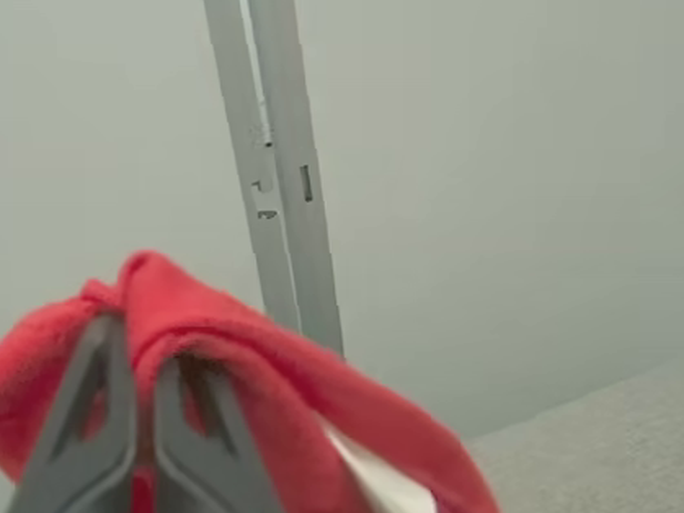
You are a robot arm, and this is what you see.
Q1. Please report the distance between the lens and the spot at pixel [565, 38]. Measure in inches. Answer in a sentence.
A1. The estimated depth of the spot at pixel [565, 38] from the camera is 33.3 in.

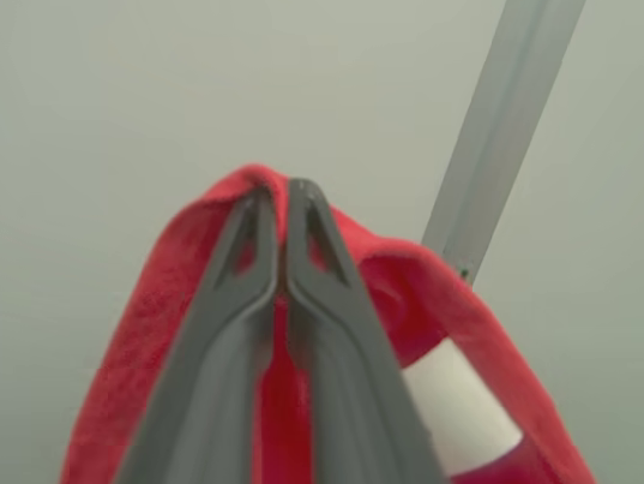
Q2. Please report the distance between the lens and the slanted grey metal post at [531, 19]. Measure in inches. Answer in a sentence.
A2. The estimated depth of the slanted grey metal post at [531, 19] from the camera is 19.7 in.

